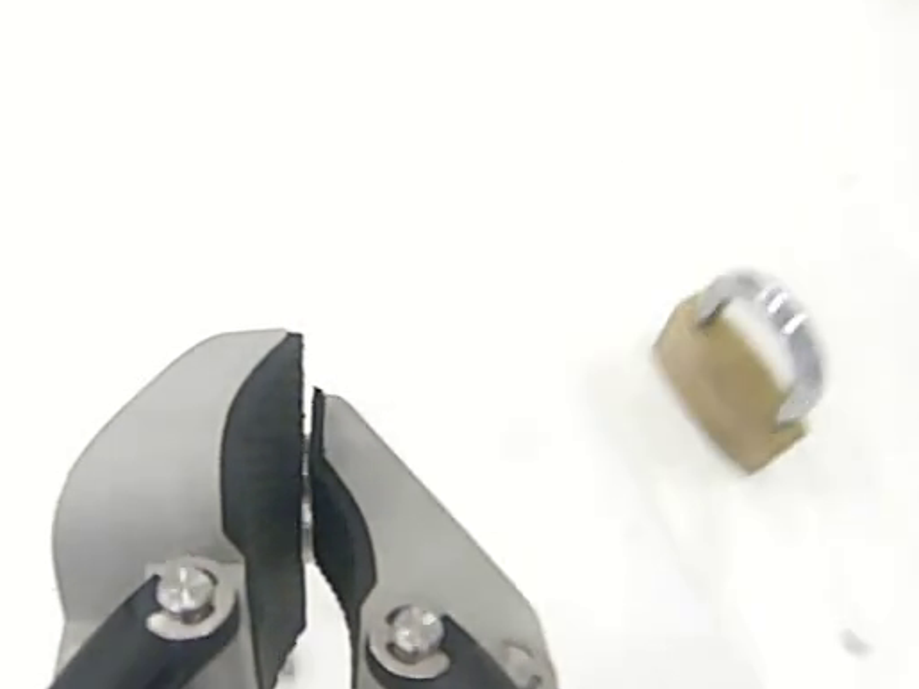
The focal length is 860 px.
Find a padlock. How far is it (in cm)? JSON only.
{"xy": [739, 370], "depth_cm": 20.8}
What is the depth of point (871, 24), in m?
0.272
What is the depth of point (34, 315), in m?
0.284
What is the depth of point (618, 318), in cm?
25.4
